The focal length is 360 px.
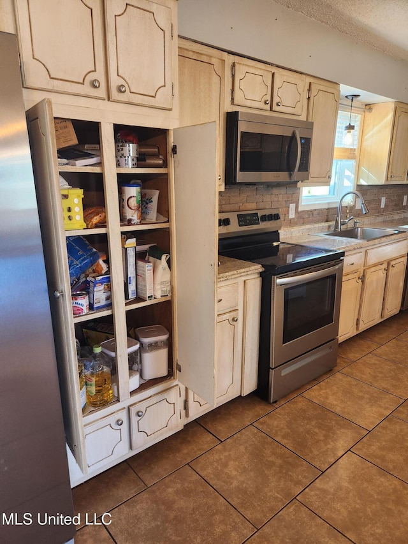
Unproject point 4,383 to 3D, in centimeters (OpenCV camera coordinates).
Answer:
(-66, 37, 120)

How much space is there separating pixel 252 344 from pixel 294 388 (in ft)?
1.69

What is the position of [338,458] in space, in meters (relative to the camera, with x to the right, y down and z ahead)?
(0.71, 0.99, 1.92)

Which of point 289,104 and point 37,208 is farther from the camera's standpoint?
point 289,104

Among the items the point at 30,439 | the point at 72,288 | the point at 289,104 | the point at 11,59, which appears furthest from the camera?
the point at 289,104

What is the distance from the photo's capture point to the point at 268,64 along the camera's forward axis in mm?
2389

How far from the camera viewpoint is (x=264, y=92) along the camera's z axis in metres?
2.33

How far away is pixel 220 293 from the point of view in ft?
6.59

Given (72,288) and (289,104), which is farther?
(289,104)

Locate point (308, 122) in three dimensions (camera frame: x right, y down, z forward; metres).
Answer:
(0.74, -1.06, 2.56)

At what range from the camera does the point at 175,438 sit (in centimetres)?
208

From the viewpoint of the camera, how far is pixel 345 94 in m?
3.32

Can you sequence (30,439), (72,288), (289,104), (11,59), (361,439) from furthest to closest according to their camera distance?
1. (289,104)
2. (361,439)
3. (72,288)
4. (30,439)
5. (11,59)

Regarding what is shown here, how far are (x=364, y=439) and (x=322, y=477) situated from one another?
42 centimetres

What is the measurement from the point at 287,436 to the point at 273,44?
2.45 metres

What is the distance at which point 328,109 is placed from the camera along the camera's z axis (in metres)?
2.78

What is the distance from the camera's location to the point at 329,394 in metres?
2.49

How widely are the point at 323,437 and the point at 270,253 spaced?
1.18 metres

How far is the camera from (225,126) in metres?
2.21

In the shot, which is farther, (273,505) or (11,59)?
(273,505)

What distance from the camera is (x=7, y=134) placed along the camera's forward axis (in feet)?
3.59

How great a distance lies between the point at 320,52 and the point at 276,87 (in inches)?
25.3

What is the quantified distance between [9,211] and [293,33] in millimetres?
2344
